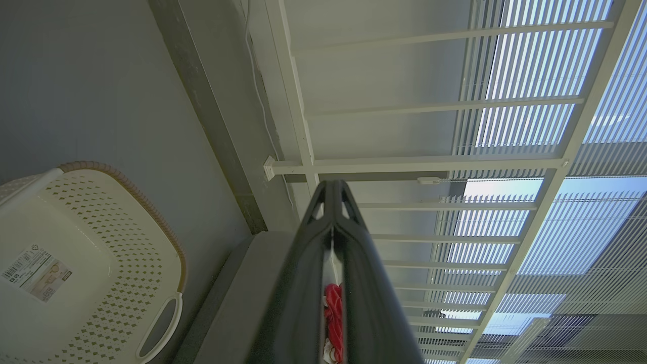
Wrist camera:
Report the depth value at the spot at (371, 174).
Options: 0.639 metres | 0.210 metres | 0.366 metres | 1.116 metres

1.116 metres

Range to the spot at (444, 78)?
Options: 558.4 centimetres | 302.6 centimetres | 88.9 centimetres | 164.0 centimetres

88.9 centimetres

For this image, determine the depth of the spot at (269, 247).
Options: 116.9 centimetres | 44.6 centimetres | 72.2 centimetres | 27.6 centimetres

72.2 centimetres

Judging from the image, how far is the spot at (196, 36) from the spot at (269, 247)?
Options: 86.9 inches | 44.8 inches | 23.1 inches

23.1 inches

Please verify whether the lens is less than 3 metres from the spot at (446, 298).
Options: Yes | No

Yes

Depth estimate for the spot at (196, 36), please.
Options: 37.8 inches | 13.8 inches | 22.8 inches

22.8 inches

